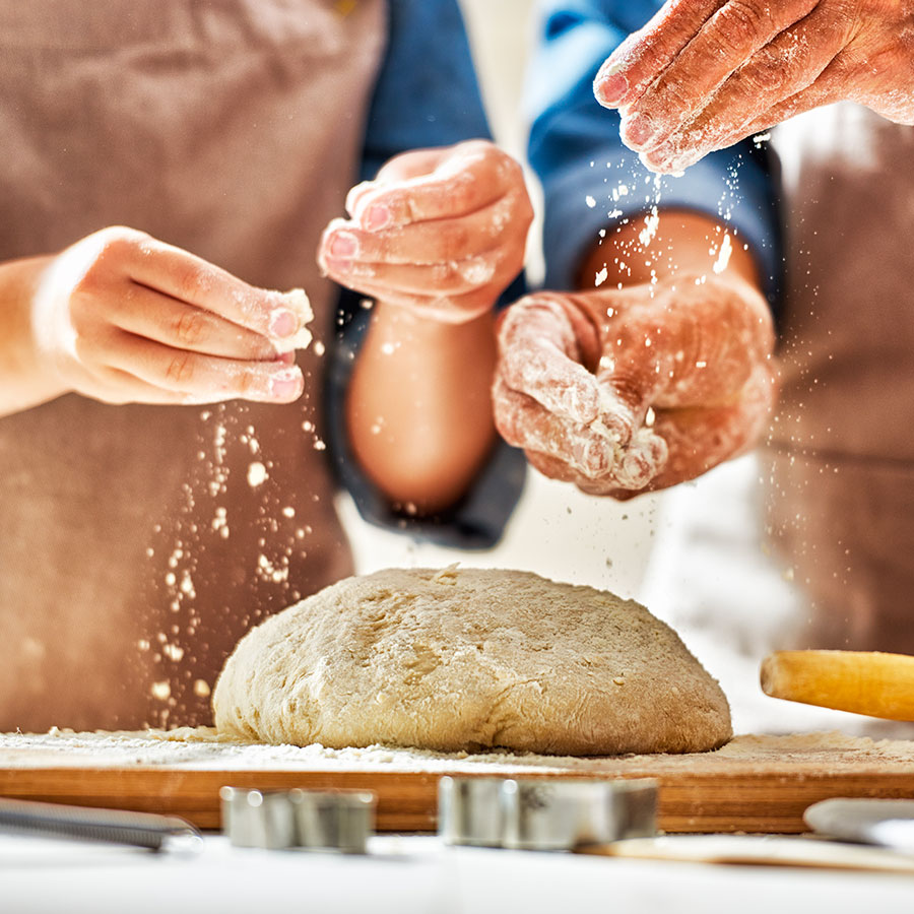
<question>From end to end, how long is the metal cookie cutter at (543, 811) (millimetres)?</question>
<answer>74 millimetres</answer>
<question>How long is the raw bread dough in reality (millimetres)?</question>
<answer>207 millimetres</answer>
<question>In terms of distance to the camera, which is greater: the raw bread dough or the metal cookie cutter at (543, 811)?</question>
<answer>the raw bread dough</answer>
